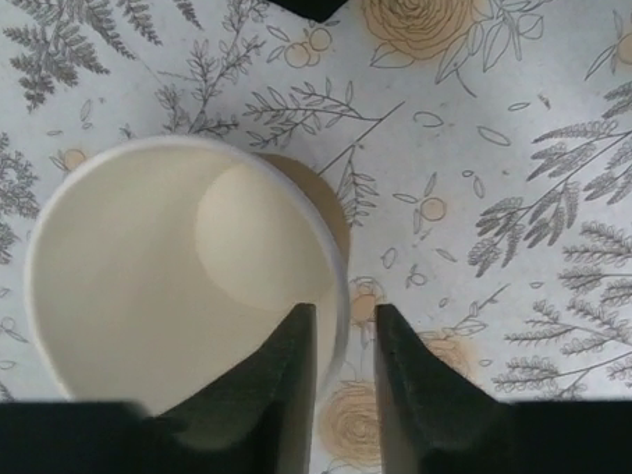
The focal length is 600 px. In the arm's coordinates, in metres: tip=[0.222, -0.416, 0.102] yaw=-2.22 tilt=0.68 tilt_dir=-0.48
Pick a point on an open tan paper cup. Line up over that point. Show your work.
Open tan paper cup: pixel (167, 269)
Going straight down, the gripper lands at: (382, 236)
Gap right in the picture: about -0.072 m
Gap up in the picture: about -0.007 m
Picture right, in the arm's axes = (cos(yaw), sin(yaw)) = (cos(-2.22), sin(-2.22)) = (-0.605, -0.797)
Picture up, in the arm's axes = (-sin(yaw), cos(yaw)) = (0.797, -0.605)
Move = gap right * picture right + gap up * picture up = -0.072 * (-0.605, -0.797) + (-0.007) * (0.797, -0.605) = (0.038, 0.062) m
New position = tip + move = (0.222, -0.416) + (0.038, 0.062) = (0.260, -0.354) m
Distance to move = sqrt(0.038^2 + 0.062^2) = 0.073 m
Already lined up (within 0.02 m)? 0.073 >= 0.02, so no
